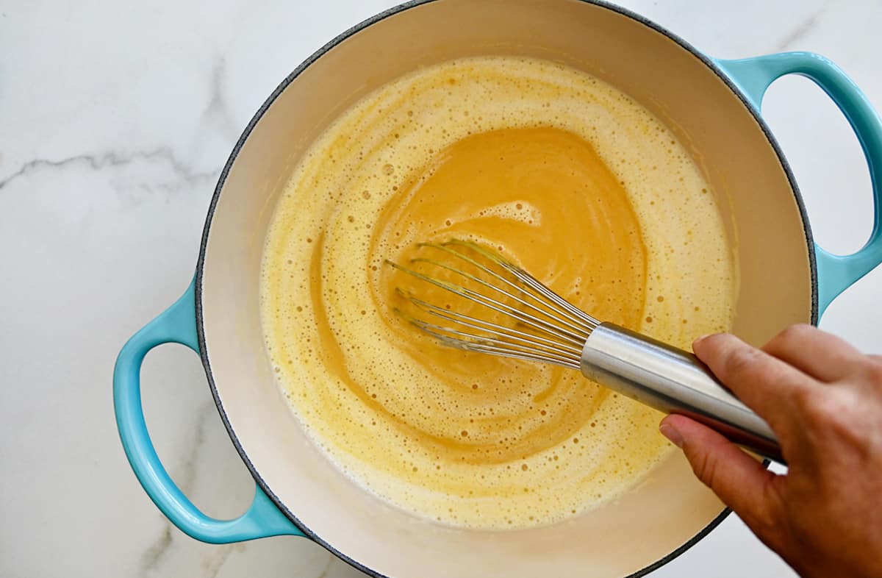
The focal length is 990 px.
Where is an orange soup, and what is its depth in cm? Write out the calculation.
Pixel: (525, 208)
Opposite edges: (378, 494), (592, 78)
Size in pixels = sqrt((592 - 378)**2 + (494 - 78)**2) = 468 px
True size ~ 22.7 cm
Depth = focal length * true size / size in pixels = 990 * 22.7 / 468 = 48.0 cm
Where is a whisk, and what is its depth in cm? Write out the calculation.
Pixel: (566, 338)
Opposite edges: (389, 264), (775, 437)
Size in pixels = sqrt((775 - 389)**2 + (437 - 264)**2) = 423 px
True size ~ 18.4 cm
Depth = focal length * true size / size in pixels = 990 * 18.4 / 423 = 43.1 cm
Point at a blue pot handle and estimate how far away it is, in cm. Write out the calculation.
Pixel: (146, 454)
Opposite edges: (134, 334), (224, 543)
Size in pixels = sqrt((224 - 134)**2 + (543 - 334)**2) = 228 px
True size ~ 9.1 cm
Depth = focal length * true size / size in pixels = 990 * 9.1 / 228 = 39.5 cm
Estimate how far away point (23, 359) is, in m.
0.46
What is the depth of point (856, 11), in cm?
46.0
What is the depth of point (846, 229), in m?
0.46
